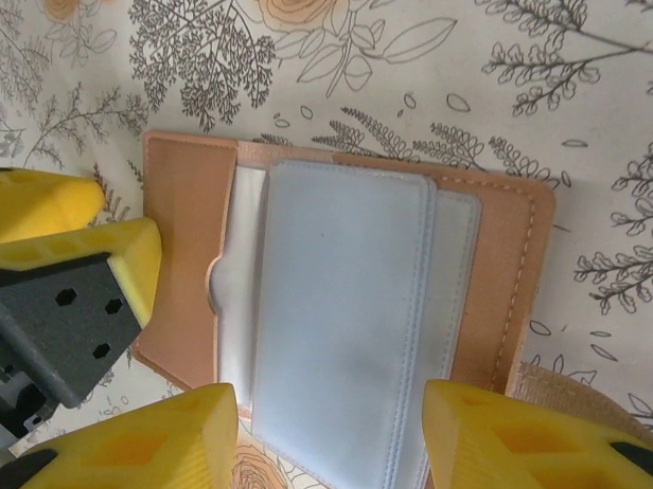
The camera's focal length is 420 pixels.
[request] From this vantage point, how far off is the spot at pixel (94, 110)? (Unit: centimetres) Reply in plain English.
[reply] Roughly 19.6 centimeters from the viewpoint.
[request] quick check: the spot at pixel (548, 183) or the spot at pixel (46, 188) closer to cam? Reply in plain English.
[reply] I'd say the spot at pixel (548, 183).
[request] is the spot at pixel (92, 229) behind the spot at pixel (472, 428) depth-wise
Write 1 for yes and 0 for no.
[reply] 1
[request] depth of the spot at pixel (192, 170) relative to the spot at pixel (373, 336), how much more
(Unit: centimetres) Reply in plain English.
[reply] 3.8 centimeters.
